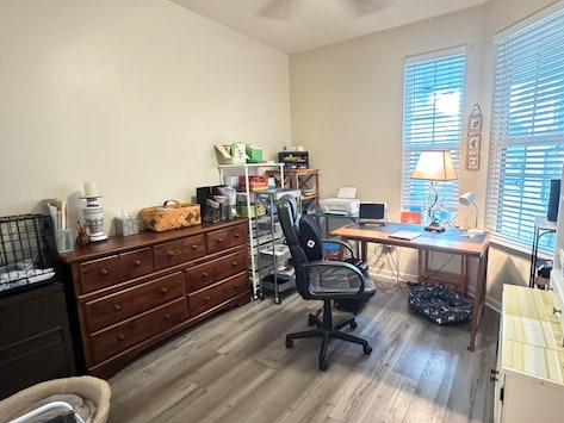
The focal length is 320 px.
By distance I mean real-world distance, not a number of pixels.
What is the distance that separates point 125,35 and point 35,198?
1330mm

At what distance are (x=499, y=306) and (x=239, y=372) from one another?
2215 millimetres

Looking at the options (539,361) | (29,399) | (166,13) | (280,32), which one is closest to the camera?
(539,361)

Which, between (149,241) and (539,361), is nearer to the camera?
(539,361)

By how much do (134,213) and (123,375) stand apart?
1.17 metres

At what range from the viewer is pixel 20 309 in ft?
6.06

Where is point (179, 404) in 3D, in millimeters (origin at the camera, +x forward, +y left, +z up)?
(1927, 576, -1108)

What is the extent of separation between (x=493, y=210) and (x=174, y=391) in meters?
2.81

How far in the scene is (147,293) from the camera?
92.9 inches

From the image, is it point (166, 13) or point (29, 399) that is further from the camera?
point (166, 13)

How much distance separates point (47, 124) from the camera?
2247 mm

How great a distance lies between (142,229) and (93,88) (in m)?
1.07

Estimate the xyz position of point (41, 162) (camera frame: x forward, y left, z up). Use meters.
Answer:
(2.24, 1.52, 0.31)

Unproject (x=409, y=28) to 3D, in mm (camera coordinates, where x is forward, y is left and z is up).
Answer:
(3032, -1246, 1781)

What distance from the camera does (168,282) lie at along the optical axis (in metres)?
2.48

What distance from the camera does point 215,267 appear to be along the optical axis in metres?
2.79

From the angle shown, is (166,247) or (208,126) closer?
(166,247)

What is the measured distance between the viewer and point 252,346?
245 centimetres

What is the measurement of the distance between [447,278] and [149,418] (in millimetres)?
2704

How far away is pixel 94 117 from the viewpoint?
2.45 m

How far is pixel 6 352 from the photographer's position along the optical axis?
71.6 inches

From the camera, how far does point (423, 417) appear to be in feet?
5.43

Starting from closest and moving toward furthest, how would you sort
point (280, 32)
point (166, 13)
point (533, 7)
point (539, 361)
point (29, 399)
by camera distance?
point (539, 361), point (29, 399), point (533, 7), point (166, 13), point (280, 32)
